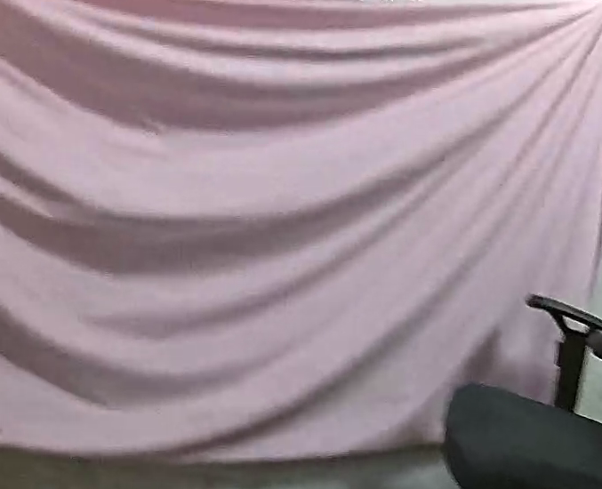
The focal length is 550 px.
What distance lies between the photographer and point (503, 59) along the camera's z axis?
1130 mm

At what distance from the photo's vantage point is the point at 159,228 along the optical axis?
973mm

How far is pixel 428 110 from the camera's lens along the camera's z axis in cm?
109.4

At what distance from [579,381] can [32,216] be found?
3.678 ft

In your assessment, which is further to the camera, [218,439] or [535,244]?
[535,244]

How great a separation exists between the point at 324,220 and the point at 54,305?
1.743 ft

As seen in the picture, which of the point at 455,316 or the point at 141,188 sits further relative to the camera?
the point at 455,316

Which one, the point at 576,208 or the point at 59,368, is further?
the point at 576,208

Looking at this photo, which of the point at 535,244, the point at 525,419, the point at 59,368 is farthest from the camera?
the point at 535,244

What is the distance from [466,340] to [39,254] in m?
0.878

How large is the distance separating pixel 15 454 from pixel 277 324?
0.643 metres

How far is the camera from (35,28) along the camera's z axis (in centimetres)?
90.1

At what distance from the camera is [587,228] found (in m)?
1.150

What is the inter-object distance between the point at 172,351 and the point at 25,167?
446mm

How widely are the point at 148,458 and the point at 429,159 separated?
2.689 feet

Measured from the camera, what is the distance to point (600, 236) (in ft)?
3.780

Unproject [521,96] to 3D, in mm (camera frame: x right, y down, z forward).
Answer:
(488, -353, 1136)

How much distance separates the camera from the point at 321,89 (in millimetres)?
1040

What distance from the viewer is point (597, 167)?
1152 mm

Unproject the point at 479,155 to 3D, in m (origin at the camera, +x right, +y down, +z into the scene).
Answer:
(0.378, -0.202, 1.121)

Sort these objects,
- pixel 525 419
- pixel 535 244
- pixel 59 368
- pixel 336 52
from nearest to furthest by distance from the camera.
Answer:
pixel 525 419
pixel 59 368
pixel 336 52
pixel 535 244

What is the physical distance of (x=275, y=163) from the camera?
1.029 meters

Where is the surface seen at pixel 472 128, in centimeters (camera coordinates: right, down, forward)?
(35.9, -25.8, 111.0)
